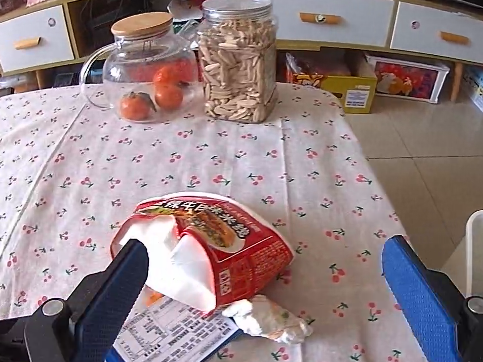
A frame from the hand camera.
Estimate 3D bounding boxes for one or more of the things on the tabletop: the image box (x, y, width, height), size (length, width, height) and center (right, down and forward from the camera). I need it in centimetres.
crumpled white tissue: [222, 294, 90, 50], [5.6, 2.7, 4.3], [1.7, 10.0, 20.1] cm

